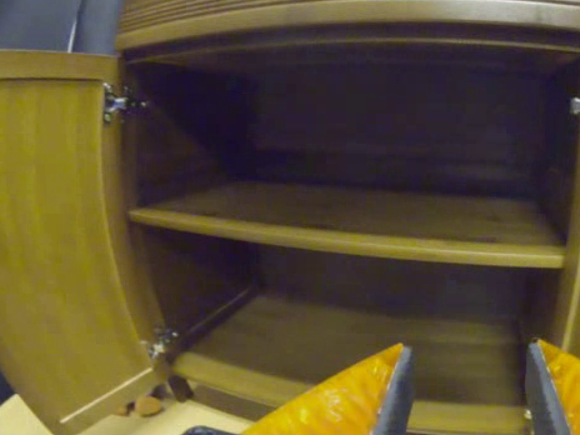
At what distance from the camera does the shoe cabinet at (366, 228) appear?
0.411 m
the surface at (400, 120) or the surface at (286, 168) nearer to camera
the surface at (400, 120)
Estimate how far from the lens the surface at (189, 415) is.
0.609 m
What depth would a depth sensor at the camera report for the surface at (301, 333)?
0.692 m
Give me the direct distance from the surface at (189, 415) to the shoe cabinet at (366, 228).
0.506 m
